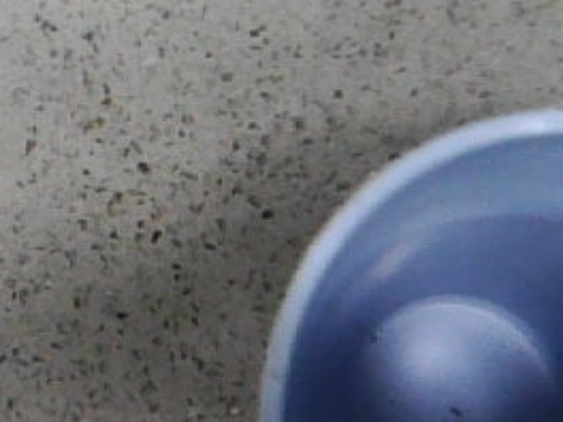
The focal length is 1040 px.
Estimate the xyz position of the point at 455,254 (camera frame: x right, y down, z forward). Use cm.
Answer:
(3.3, 0.8, 19.8)

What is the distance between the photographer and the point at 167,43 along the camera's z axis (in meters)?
0.245

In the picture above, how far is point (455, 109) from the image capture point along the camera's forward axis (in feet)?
0.787

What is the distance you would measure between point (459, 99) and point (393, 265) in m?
0.067

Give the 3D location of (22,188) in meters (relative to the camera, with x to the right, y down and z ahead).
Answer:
(-0.059, -0.005, 0.239)

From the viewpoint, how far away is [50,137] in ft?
0.790

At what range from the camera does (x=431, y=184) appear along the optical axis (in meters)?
0.140

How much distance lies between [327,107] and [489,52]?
4.0cm

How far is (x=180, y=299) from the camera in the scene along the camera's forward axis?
23.3 centimetres

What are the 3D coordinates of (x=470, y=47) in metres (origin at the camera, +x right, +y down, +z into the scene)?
(0.044, -0.038, 0.243)

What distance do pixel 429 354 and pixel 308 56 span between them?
0.074 metres

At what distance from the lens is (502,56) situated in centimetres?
24.2

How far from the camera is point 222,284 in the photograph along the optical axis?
23.4 cm

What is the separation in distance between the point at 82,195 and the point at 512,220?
0.349 ft

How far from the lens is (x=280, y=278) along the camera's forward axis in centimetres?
23.3

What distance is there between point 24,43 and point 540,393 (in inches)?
5.56

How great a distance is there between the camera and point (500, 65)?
242 mm

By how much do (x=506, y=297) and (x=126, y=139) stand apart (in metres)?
0.092
